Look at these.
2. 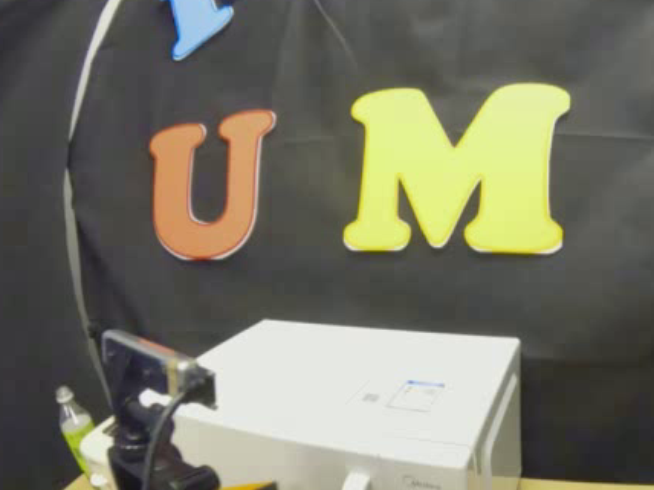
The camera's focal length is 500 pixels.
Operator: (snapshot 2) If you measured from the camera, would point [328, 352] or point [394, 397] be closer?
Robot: point [394, 397]
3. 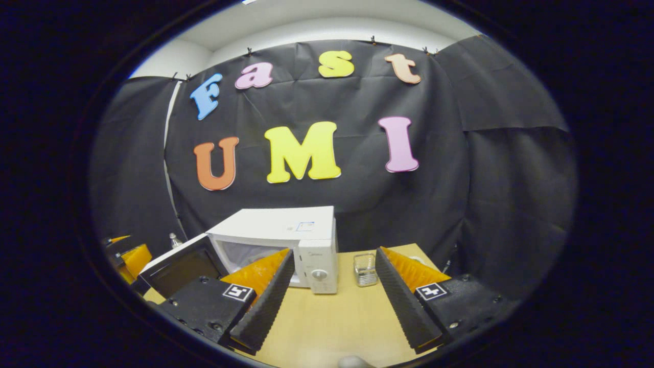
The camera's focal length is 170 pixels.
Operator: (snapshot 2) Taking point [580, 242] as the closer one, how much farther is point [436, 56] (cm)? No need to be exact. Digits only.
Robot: 11
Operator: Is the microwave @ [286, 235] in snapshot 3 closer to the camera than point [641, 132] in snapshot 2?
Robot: yes
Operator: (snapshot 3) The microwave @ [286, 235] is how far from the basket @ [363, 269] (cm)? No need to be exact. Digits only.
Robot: 32
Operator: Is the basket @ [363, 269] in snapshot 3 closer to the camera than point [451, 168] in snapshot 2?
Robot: yes
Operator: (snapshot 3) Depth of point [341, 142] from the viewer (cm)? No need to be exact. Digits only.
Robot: 75
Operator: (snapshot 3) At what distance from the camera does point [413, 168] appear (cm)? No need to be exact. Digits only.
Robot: 74
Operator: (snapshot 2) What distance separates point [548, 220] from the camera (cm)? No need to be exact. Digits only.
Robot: 70
